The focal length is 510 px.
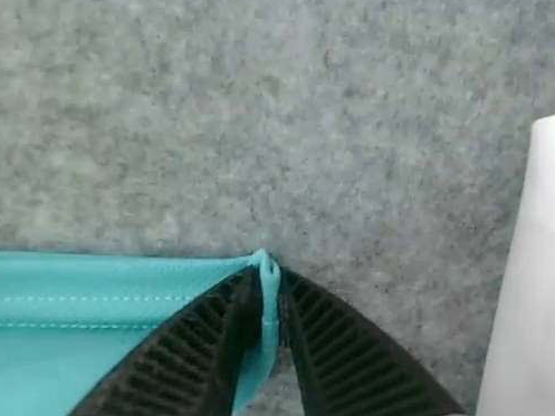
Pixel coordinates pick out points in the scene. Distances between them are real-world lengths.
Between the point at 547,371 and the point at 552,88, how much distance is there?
6.4 cm

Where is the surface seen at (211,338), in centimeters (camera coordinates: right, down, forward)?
(-1.3, 2.7, 10.4)

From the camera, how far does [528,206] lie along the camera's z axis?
0.366 feet

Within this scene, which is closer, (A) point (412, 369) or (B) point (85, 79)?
(A) point (412, 369)

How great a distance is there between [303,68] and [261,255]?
0.045 m

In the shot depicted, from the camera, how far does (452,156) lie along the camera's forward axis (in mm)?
118

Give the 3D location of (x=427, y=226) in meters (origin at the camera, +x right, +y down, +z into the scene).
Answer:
(0.036, 0.005, 0.120)

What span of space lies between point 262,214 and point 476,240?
52 mm

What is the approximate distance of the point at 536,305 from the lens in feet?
0.359

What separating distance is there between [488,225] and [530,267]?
14 millimetres

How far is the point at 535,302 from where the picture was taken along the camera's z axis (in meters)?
0.110

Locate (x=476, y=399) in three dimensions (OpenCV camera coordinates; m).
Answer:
(0.050, 0.049, 0.126)

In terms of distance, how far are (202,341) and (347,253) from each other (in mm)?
41

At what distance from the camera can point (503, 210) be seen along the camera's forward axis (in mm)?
120

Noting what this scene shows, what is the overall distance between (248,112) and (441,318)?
0.068 meters

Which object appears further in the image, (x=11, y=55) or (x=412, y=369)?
(x=11, y=55)

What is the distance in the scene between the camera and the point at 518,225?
0.381 ft

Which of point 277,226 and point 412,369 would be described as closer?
point 412,369

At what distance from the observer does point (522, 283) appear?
113 mm

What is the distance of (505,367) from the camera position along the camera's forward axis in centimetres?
11.4

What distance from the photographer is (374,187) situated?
0.392 ft
